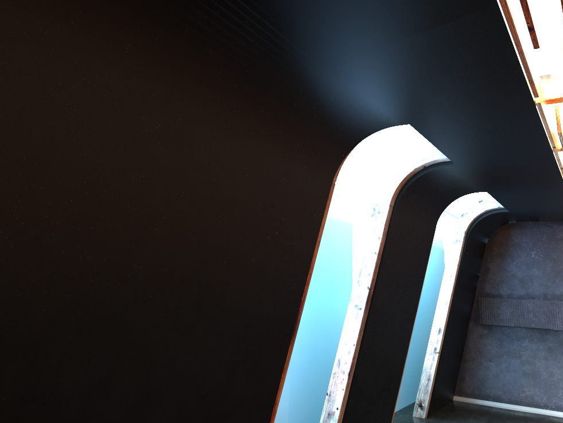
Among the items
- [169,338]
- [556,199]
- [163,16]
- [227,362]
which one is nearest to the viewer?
[163,16]

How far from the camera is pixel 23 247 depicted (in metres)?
2.08

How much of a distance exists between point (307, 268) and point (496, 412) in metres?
6.23

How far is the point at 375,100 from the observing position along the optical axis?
330 centimetres

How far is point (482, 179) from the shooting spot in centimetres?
560

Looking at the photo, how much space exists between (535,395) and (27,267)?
884 centimetres

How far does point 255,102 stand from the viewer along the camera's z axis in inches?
115

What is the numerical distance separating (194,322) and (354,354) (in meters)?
2.63

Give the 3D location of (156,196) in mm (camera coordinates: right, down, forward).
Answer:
(-633, -79, 2580)

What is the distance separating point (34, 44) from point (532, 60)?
249cm

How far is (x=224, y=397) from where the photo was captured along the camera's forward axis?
3505 mm

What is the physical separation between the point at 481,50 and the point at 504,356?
7794 millimetres

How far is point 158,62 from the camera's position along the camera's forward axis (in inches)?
91.1

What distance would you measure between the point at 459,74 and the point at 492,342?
24.6ft

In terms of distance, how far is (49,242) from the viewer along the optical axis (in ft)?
7.09

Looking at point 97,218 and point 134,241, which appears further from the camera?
point 134,241

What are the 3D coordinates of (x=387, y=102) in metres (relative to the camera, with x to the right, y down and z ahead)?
(0.72, -0.73, 3.34)

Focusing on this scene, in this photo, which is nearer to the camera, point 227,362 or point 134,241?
point 134,241

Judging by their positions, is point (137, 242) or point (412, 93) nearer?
point (137, 242)

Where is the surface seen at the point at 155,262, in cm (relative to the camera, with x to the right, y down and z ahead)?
(-65, 26, 269)

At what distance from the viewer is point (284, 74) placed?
2.83 m

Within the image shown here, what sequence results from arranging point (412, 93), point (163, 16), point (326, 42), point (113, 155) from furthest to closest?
1. point (412, 93)
2. point (326, 42)
3. point (113, 155)
4. point (163, 16)

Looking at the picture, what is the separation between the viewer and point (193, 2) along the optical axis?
2.12 meters
